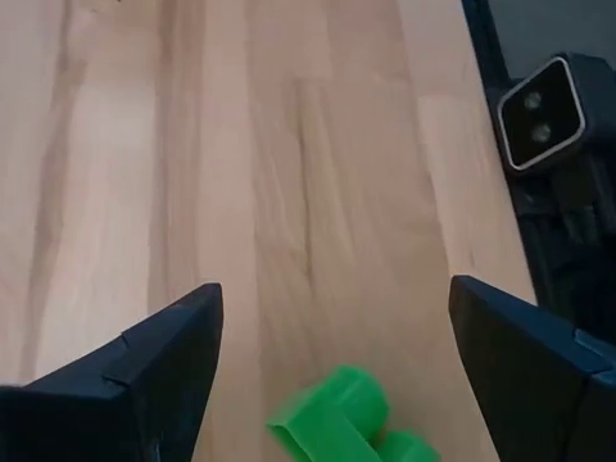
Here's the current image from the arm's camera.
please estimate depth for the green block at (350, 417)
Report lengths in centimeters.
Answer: 14.1
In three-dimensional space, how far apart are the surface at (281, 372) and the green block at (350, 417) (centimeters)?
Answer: 3.7
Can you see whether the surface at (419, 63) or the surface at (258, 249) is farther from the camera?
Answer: surface at (419, 63)
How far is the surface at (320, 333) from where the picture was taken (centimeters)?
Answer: 17.6
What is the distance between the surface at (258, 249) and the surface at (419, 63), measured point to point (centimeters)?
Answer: 14.5
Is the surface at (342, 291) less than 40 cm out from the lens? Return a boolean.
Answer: true
